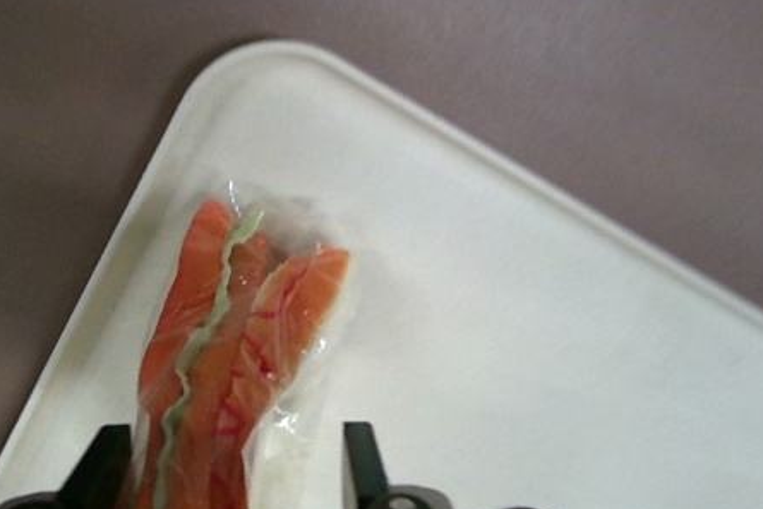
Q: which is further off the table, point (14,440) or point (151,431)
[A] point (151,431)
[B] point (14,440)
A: A
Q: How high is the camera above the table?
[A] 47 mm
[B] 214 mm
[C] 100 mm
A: B
